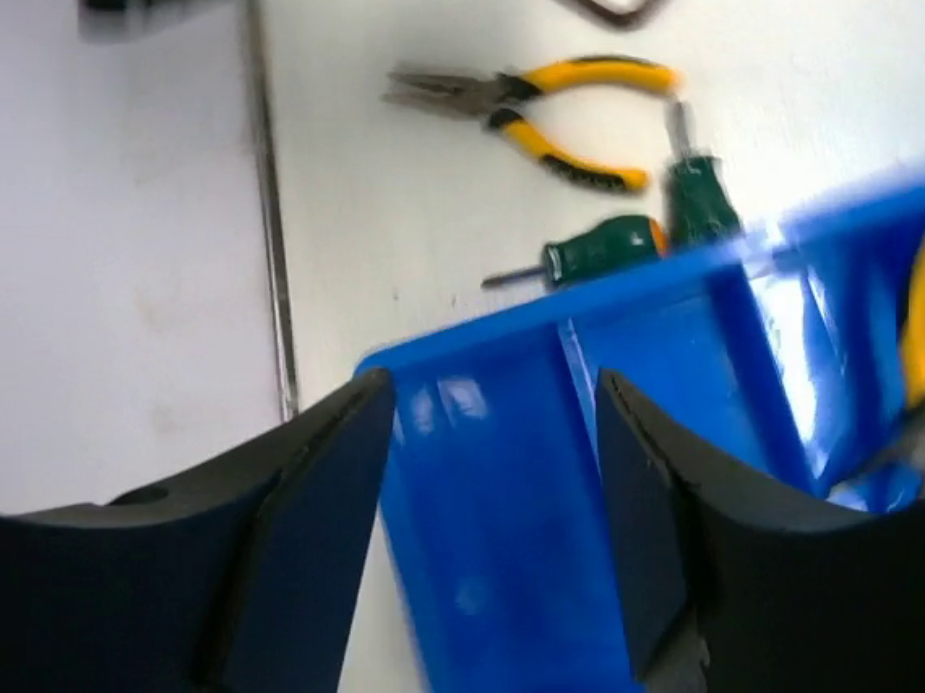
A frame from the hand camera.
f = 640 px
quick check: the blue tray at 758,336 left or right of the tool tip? Right
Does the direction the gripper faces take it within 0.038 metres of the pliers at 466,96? No
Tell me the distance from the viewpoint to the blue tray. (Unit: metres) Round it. Approximately 0.30 metres
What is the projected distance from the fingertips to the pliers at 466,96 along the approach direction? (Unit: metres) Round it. Approximately 0.24 metres
